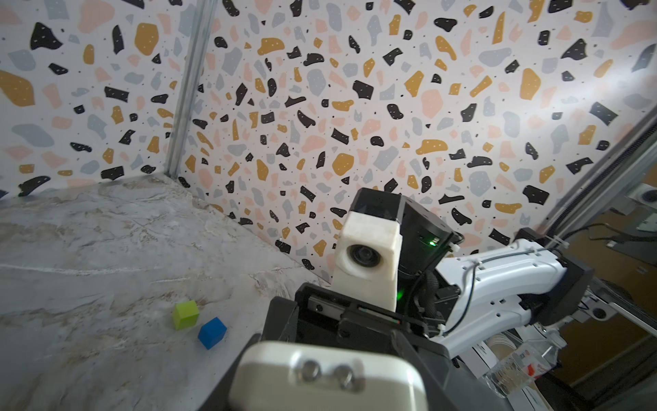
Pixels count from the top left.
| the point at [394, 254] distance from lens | 13 cm |
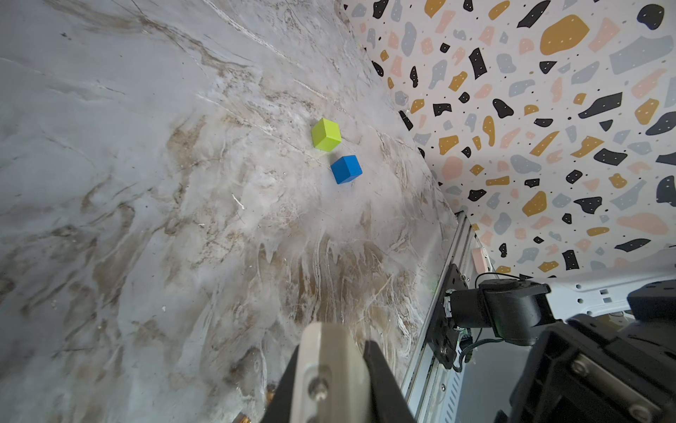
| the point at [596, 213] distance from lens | 54 cm |
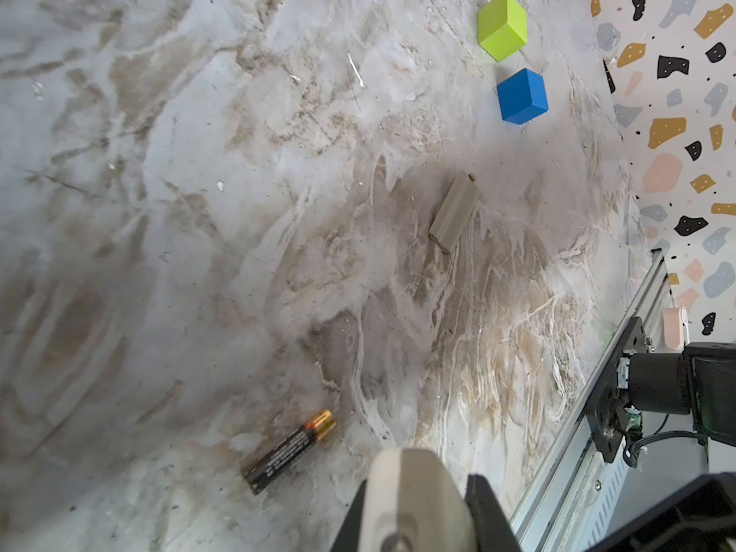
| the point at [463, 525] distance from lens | 7 cm |
